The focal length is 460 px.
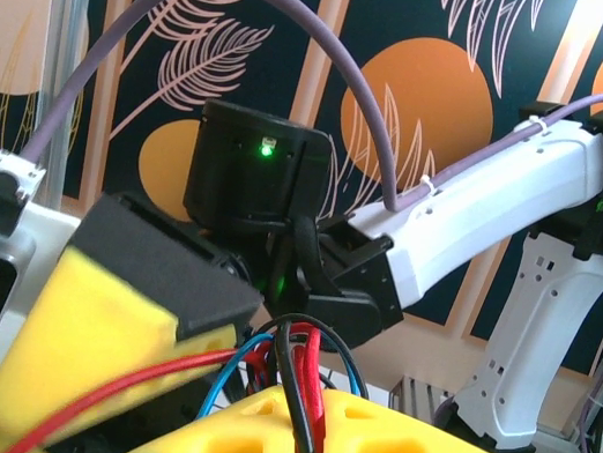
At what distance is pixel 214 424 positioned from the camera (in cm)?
7.4

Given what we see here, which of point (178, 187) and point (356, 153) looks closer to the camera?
point (356, 153)

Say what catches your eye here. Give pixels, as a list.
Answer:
- cables (293, 365)

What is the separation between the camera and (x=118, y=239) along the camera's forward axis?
12.3 cm

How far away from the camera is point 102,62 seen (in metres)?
0.79

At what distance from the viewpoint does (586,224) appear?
0.35 m

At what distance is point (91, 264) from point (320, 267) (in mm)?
152

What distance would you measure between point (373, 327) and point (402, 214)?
0.08m

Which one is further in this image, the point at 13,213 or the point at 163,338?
the point at 13,213

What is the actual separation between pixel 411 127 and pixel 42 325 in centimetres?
67.5

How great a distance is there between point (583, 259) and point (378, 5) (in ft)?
1.63

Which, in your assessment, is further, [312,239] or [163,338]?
[312,239]

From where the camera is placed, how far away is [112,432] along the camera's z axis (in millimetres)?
177

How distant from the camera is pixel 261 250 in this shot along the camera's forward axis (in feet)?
0.83

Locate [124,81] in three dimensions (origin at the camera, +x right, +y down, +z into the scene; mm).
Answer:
(-305, -249, 791)

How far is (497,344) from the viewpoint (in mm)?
426

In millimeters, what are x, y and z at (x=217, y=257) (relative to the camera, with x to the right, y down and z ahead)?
(-29, 11, 158)

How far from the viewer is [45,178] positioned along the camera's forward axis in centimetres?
82.9
